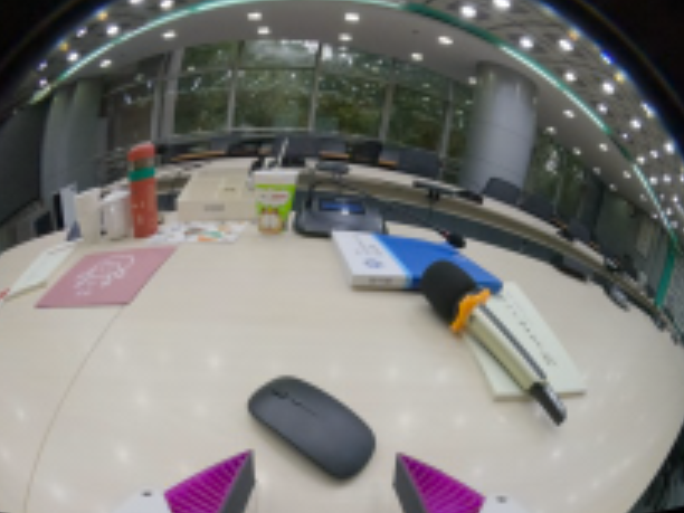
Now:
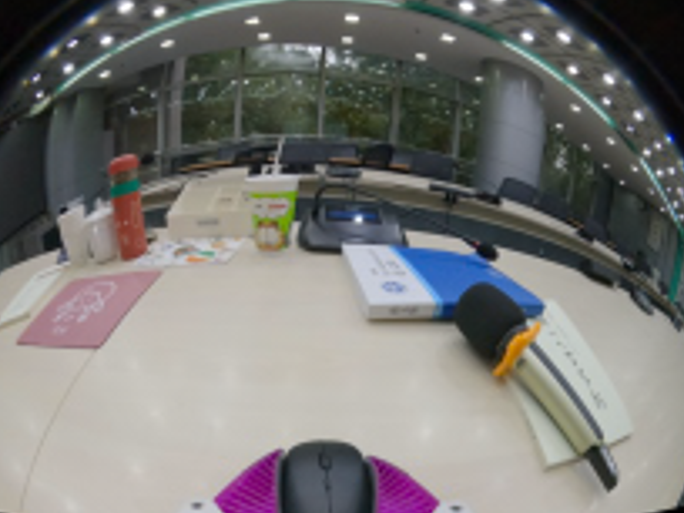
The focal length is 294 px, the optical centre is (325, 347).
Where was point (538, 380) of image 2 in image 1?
[486, 333]
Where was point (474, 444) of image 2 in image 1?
[433, 374]
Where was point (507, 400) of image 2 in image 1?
[463, 349]
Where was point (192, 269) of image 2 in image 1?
[203, 246]
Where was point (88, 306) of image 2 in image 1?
[110, 274]
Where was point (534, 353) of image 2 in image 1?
[485, 314]
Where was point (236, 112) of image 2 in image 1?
[230, 103]
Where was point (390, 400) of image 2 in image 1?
[368, 341]
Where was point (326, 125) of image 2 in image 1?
[317, 119]
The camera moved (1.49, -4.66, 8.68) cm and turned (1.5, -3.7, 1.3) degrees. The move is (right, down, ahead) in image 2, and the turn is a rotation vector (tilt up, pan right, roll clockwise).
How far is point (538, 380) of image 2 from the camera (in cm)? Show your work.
Same point in image 1: (486, 333)
Lens distortion: too large to triangulate
Depth by eye ≈ 22.6 cm
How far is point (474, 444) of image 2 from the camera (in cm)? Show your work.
Same point in image 1: (433, 374)
Lens distortion: too large to triangulate
Depth by eye ≈ 21.6 cm
